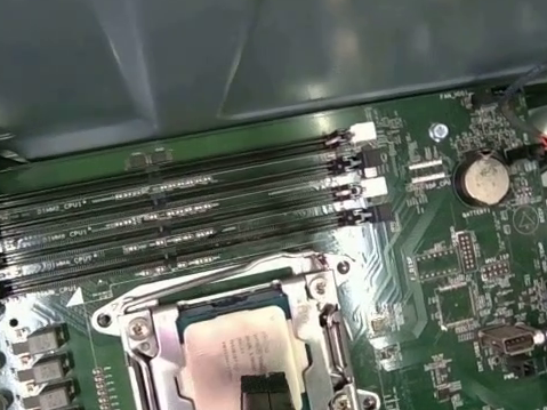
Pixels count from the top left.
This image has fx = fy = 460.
Q: Distance from camera: which is greater, the point at (500,26) or the point at (80,354)?
A: point at (80,354)
Q: I'd like the distance from the camera to the point at (167,177). (in mm) Just the number.
A: 169
Q: For this image, determine the depth of the point at (402,347). (in mm) Just the number.
A: 187
Q: depth from camera for the point at (499,356)
(in mm) Just the number.
A: 196
